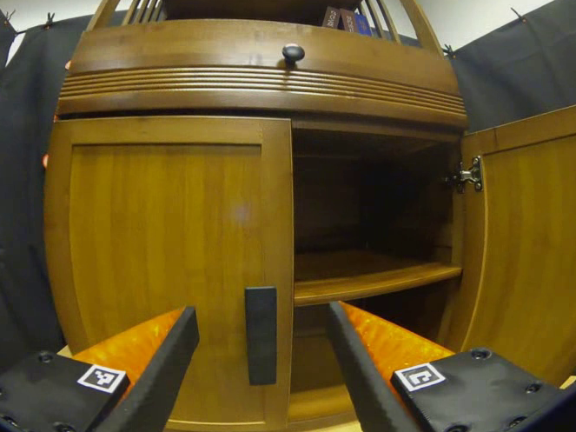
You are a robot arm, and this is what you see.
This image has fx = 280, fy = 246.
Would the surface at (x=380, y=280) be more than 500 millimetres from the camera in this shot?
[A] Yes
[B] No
B
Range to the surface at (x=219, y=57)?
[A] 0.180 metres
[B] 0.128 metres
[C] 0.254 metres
C
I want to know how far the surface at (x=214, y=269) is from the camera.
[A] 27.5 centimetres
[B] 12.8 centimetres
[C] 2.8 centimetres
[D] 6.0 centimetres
A
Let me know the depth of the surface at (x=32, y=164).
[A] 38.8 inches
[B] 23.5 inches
B
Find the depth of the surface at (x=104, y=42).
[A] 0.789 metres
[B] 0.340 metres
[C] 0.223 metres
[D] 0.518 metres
C
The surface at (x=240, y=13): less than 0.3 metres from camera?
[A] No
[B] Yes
A
